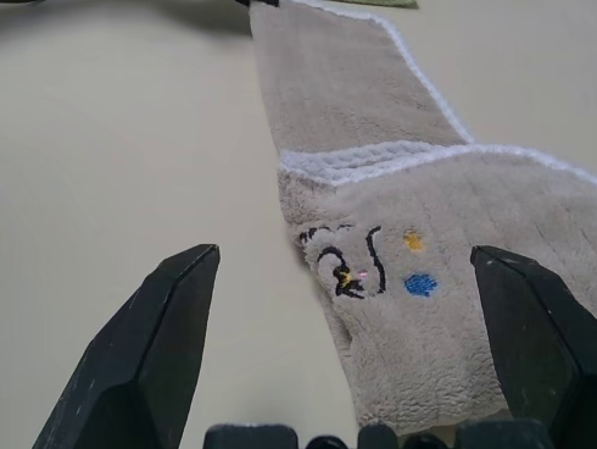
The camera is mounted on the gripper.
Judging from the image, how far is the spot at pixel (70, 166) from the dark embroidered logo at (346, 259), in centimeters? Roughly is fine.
17 centimetres
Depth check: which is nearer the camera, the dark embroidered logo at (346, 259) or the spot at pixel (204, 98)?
The dark embroidered logo at (346, 259)
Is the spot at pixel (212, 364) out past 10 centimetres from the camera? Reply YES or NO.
YES
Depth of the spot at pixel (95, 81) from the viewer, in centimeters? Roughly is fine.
33 centimetres
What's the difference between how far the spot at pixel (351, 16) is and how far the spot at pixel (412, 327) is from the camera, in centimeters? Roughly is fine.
25 centimetres
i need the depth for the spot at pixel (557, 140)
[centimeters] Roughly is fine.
34 centimetres
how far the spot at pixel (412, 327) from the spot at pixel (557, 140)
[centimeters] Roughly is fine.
24 centimetres
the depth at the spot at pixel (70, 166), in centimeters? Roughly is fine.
26 centimetres
